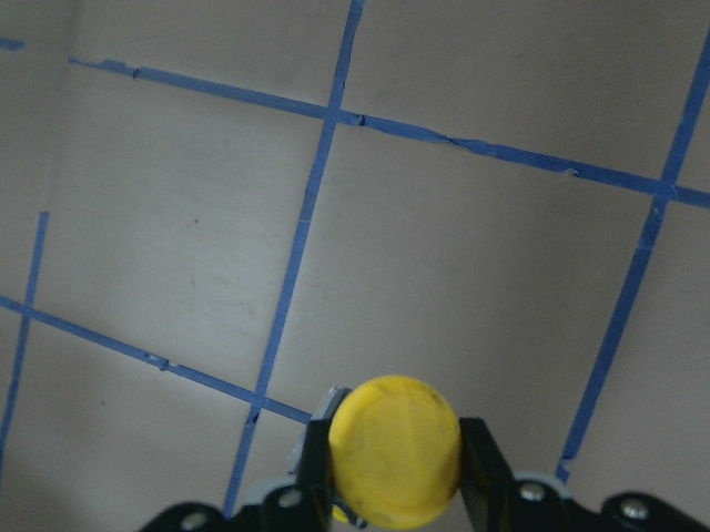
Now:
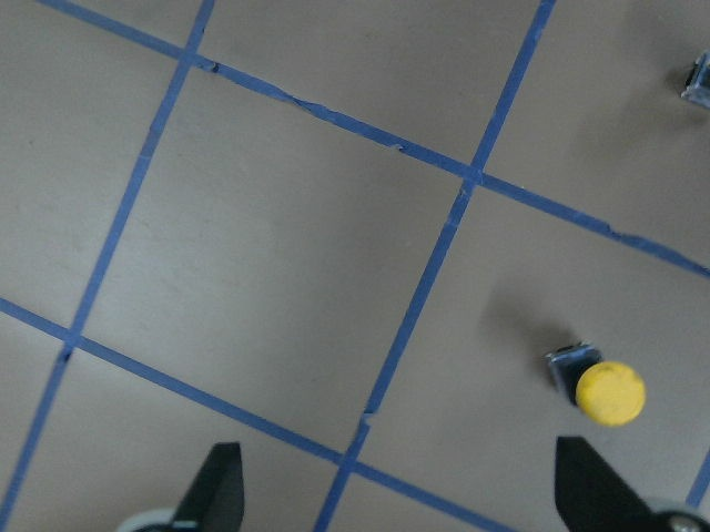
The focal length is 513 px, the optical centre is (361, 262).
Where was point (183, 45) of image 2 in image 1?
[326, 104]
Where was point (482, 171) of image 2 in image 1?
[674, 184]
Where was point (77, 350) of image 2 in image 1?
[264, 411]
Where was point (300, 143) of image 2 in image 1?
[460, 183]
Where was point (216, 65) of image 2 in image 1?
[363, 118]
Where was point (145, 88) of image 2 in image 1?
[295, 151]
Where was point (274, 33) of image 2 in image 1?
[417, 73]
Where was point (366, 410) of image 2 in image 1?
[564, 456]
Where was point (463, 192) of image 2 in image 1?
[654, 210]
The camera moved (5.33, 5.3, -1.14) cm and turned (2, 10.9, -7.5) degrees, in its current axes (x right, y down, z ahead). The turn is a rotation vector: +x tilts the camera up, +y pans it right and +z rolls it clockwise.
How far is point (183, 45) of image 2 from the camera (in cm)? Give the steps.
Match in image 1: (326, 104)
Lens distortion: small
With the camera's turn undone = (326, 104) rotated by (-2, -10.9, 7.5) degrees = (247, 110)
Disparity in y = 110 - 45 = 65 px
Pixels from centre = 110 - 262 = -152 px
Depth = (focal length * move down - pixels from centre * move ahead) / disparity = (513 * 5.3 - (-152) * (-1.14)) / 65 = (2718.9 - 173.28) / 65 = 2545.62 / 65 = 39.2 cm
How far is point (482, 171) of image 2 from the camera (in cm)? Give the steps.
Match in image 1: (674, 184)
Lens distortion: small
With the camera's turn undone = (674, 184) rotated by (-2, -10.9, 7.5) degrees = (558, 240)
Disparity in x = 558 - 482 = 76 px
Pixels from centre = 558 - 361 = 197 px
Depth = (focal length * move right - pixels from centre * move ahead) / disparity = (513 * 5.33 - 197 * (-1.14)) / 76 = (2734.29 - (-224.58)) / 76 = 2958.87 / 76 = 38.9 cm
